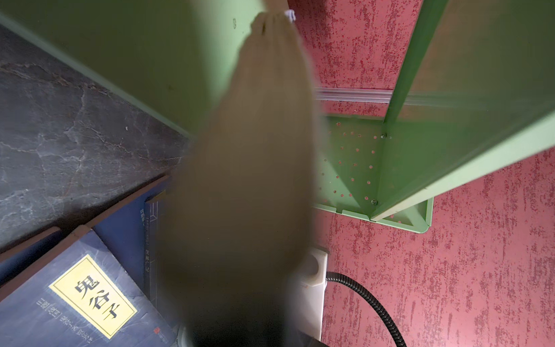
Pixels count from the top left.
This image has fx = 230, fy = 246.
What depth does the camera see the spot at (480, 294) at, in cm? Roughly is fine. 68
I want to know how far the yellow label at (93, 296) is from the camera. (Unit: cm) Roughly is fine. 20
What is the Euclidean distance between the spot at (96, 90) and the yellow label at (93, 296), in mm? 175
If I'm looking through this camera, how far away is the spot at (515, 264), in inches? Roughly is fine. 26
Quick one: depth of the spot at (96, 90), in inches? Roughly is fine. 8
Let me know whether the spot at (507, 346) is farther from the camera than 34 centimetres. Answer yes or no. Yes.
